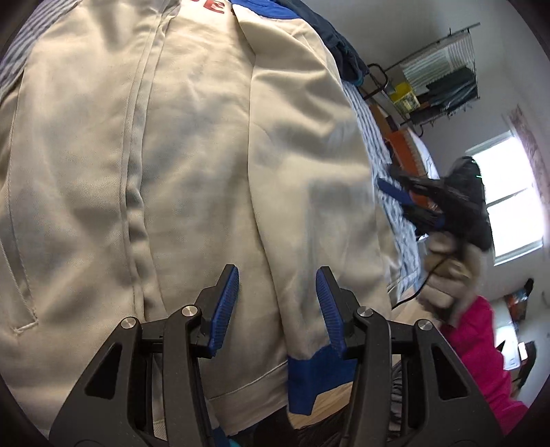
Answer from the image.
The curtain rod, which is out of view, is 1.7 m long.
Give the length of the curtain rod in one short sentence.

The curtain rod is 1.7 m long.

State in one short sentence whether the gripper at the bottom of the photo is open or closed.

The gripper is open.

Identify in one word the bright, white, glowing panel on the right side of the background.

Window

Could you work out the distance between the spot at pixel (340, 44) and the spot at pixel (192, 165)? [cm] No need to be exact. Don't use digits.

Forty-nine centimetres.

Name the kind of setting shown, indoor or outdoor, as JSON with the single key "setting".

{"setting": "indoor"}

